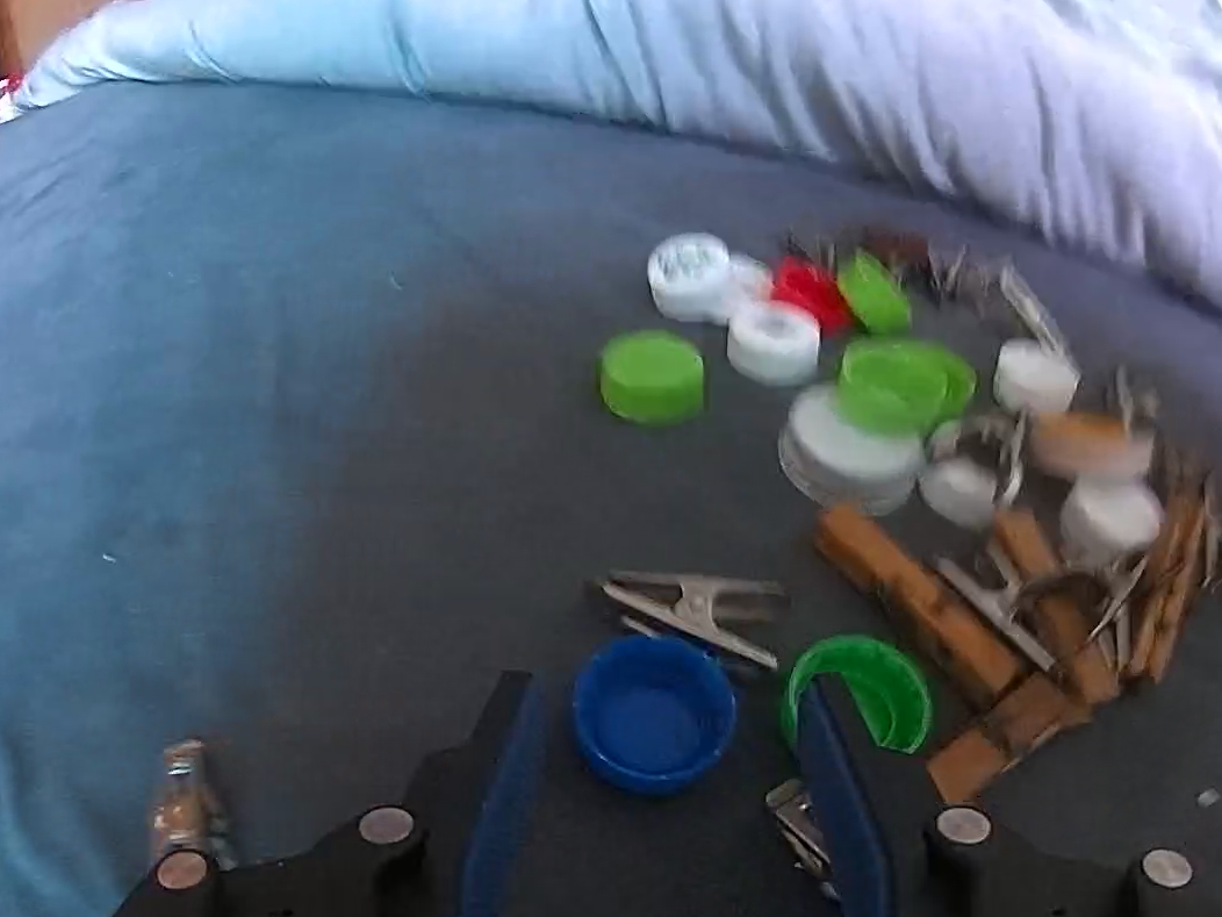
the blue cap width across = 3.1 centimetres
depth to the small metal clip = 10.9 centimetres
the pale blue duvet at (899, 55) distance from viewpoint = 27.4 centimetres
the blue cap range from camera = 13.2 centimetres
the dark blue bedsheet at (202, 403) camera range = 18.8 centimetres
